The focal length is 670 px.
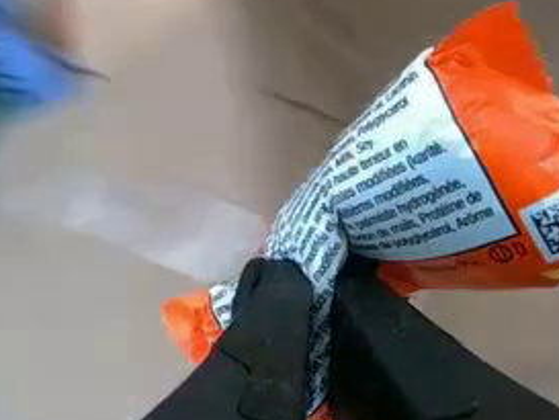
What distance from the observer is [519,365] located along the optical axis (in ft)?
0.801

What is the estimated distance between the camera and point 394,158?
96 mm

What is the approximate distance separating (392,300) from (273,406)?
0.031m

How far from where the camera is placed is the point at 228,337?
0.077 metres

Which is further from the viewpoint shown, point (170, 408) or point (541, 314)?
point (541, 314)

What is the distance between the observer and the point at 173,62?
0.307 metres

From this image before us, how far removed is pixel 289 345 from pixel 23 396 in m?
0.291

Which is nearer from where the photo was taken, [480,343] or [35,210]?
[480,343]

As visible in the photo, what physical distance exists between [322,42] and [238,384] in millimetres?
235

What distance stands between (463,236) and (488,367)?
0.087 ft

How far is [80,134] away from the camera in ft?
1.058

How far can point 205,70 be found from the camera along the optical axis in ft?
0.988

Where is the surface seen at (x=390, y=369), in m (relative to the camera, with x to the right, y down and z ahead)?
(0.011, 0.016, 0.070)

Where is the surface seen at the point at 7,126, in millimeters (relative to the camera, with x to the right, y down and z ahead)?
(-142, -44, 339)

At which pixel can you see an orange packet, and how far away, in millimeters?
(453, 197), 92 millimeters

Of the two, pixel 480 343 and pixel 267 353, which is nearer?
pixel 267 353

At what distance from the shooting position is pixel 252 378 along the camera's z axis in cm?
6.7

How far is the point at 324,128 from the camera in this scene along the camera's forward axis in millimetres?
281
